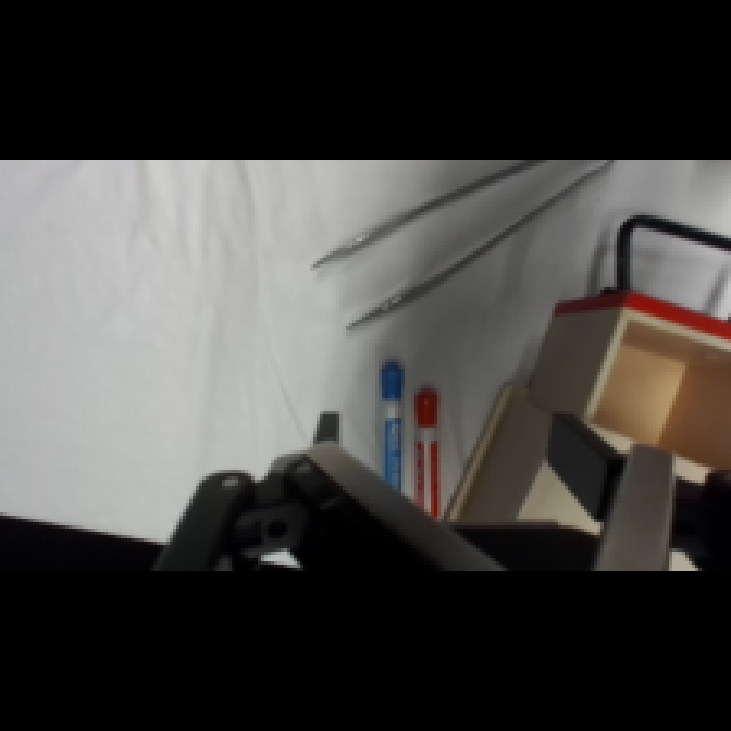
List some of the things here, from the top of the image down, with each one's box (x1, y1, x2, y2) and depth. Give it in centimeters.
wooden box: [447, 294, 731, 532]; 30.8 cm
blue marker: [382, 362, 405, 493]; 31.0 cm
red marker: [414, 388, 441, 519]; 32.7 cm

